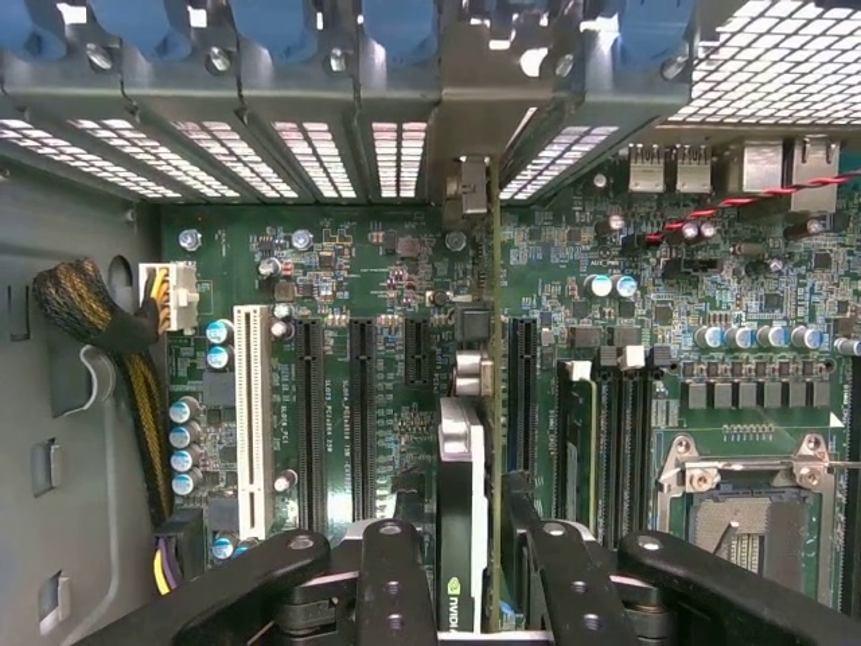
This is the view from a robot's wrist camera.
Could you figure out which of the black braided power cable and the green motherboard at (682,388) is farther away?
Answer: The green motherboard
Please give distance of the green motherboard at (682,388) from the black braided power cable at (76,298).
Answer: 20.9cm
